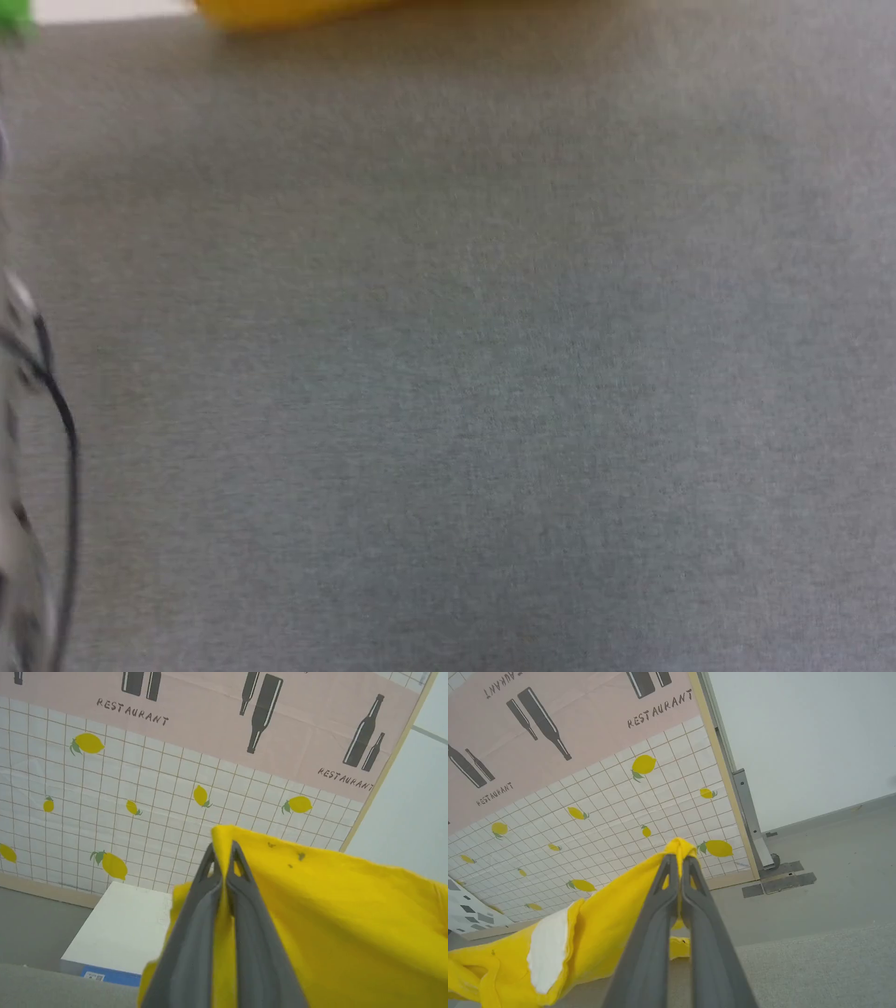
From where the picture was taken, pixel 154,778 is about 603 mm away.
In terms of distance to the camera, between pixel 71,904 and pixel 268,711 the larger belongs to pixel 71,904.
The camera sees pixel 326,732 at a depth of 582 mm.
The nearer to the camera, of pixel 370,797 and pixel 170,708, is pixel 170,708.
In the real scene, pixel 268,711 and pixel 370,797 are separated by 387 mm, point to point.
